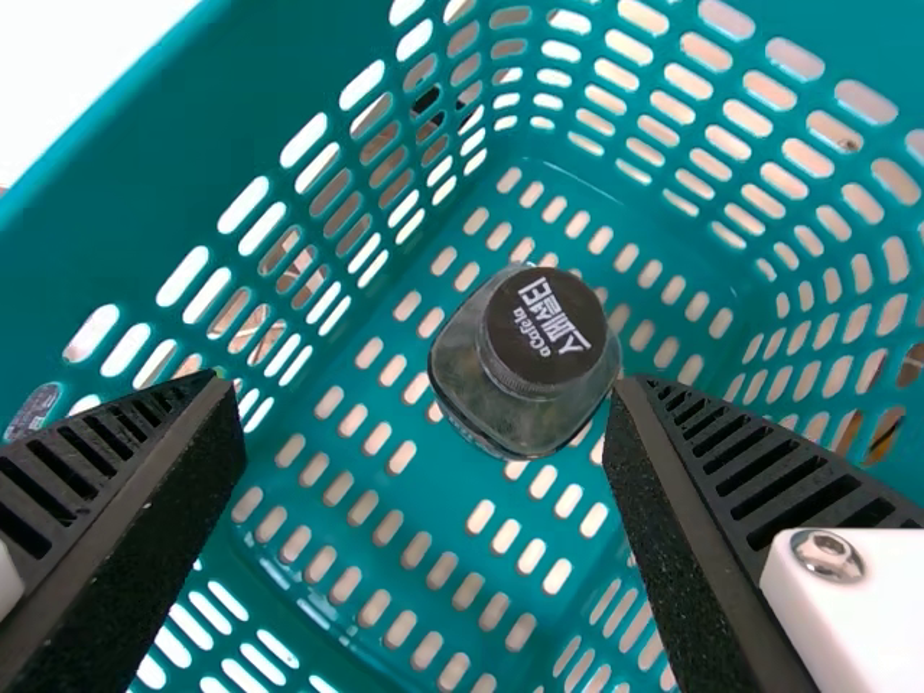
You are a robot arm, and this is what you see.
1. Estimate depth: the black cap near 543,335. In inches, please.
Depth: 6.8 in.
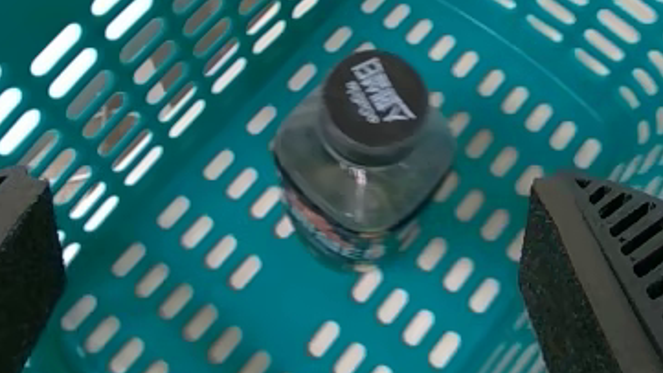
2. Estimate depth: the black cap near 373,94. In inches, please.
Depth: 10.0 in.
